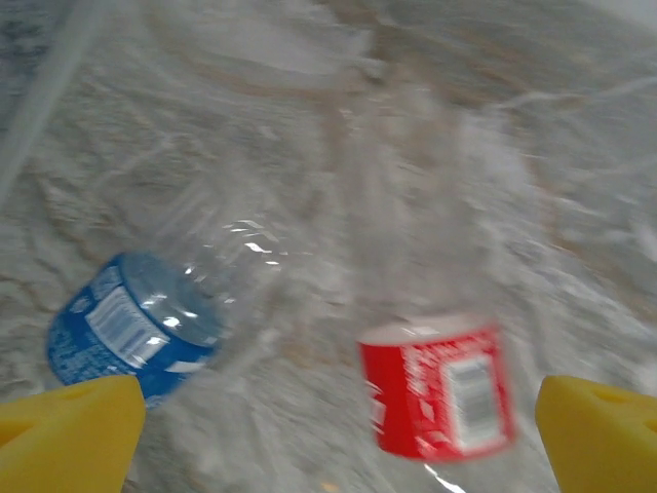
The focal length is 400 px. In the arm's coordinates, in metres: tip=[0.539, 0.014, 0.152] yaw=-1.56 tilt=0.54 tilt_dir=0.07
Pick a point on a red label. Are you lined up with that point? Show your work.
Red label: at (438, 392)
Spot straight below the gripper: (347, 334)
Error right in the image ≈ 0.036 m
Error up in the image ≈ -0.014 m
Image right, in the arm's axes = (cos(yaw), sin(yaw)) = (cos(-1.56), sin(-1.56)) = (0.011, -1.000)
Image up, in the arm's axes = (-sin(yaw), cos(yaw)) = (1.000, 0.011)
Move = error right × image right + error up × image up = 0.036 × (0.011, -1.000) + (-0.014) × (1.000, 0.011) = (-0.014, -0.036) m
Target = tip + move = (0.539, 0.014) + (-0.014, -0.036) = (0.525, -0.022) m
Distance to move = √((-0.014)² + (-0.036)²) = 0.039 m
Lined up (within 0.02 m)? 0.039 ≥ 0.02, so no
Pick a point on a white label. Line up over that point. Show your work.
White label: at (117, 320)
Spot straight below the gripper: (347, 334)
Error right in the image ≈ -0.095 m
Error up in the image ≈ 0.011 m
Image right, in the arm's axes = (cos(yaw), sin(yaw)) = (cos(-1.56), sin(-1.56)) = (0.011, -1.000)
Image up, in the arm's axes = (-sin(yaw), cos(yaw)) = (1.000, 0.011)
Move = error right × image right + error up × image up = -0.095 × (0.011, -1.000) + 0.011 × (1.000, 0.011) = (0.010, 0.095) m
Target = tip + move = (0.539, 0.014) + (0.010, 0.095) = (0.549, 0.109) m
Distance to move = √(0.010² + 0.095²) = 0.096 m
Lined up before moving (within 0.02 m)? 0.096 ≥ 0.02, so no
